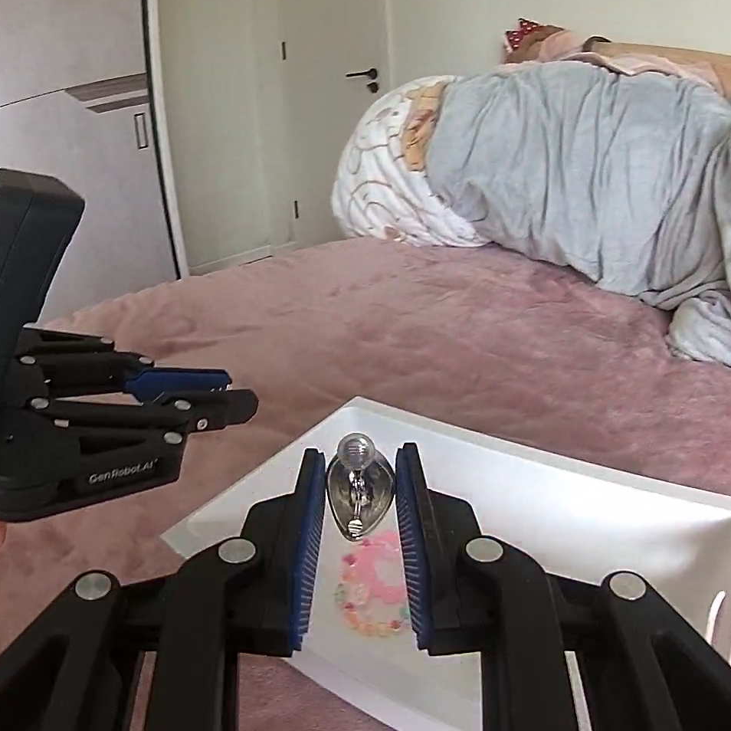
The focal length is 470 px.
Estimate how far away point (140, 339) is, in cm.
60.7
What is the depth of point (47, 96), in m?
1.245
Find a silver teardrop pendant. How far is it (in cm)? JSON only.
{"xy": [357, 491], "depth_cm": 12.0}
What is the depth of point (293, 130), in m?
2.433
